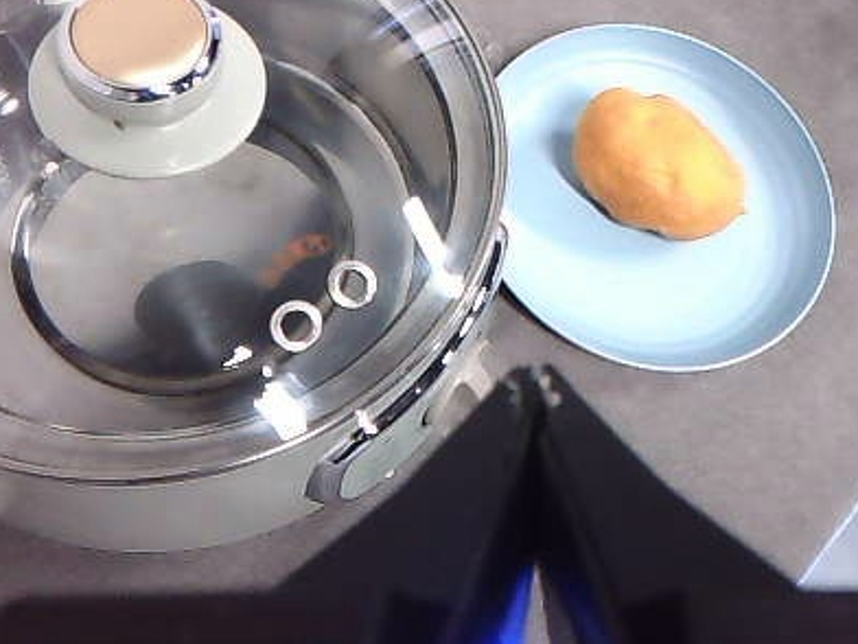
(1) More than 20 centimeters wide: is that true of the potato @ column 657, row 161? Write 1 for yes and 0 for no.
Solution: 0
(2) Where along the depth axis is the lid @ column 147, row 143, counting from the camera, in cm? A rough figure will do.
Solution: Roughly 31 centimeters
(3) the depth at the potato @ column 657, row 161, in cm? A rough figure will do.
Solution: Roughly 49 centimeters
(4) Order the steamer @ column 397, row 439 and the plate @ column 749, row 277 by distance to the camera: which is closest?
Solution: The steamer
